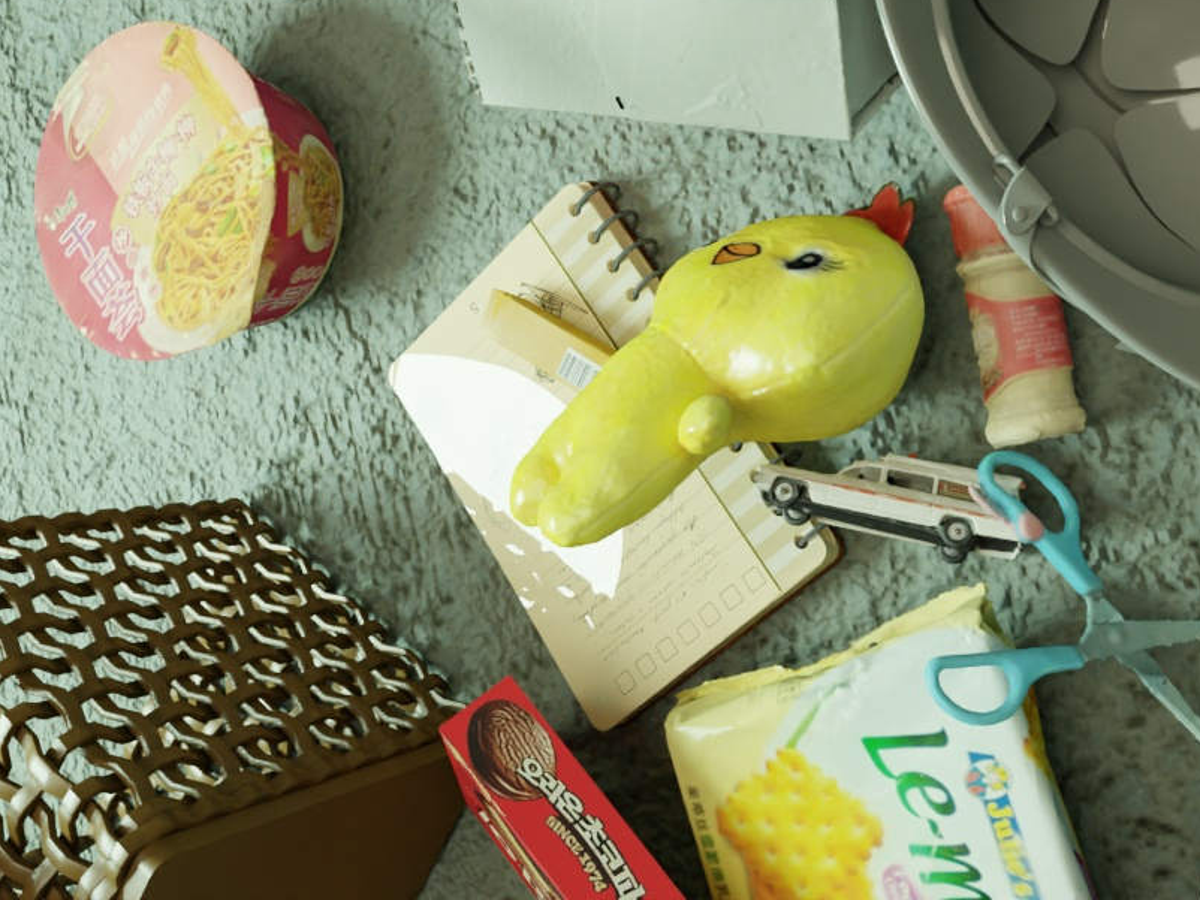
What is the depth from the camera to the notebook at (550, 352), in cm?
66.1
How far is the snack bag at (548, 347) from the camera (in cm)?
64.4
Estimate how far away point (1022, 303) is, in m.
0.537
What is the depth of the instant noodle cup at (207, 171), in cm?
75.0
